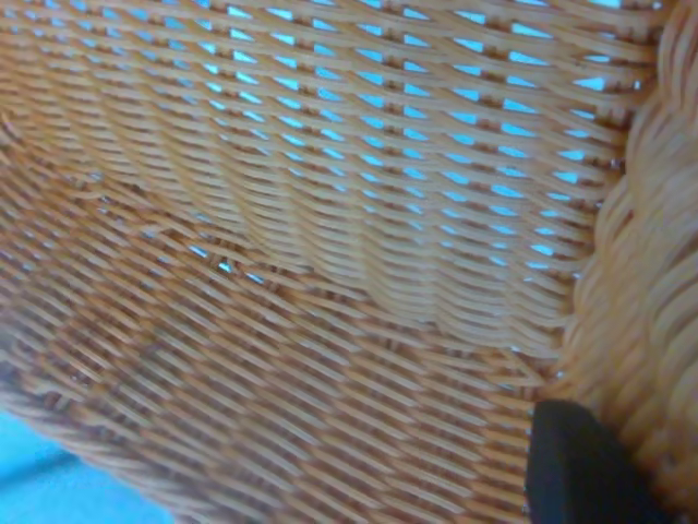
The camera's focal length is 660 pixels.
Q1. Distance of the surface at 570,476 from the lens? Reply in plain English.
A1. Approximately 96 mm.

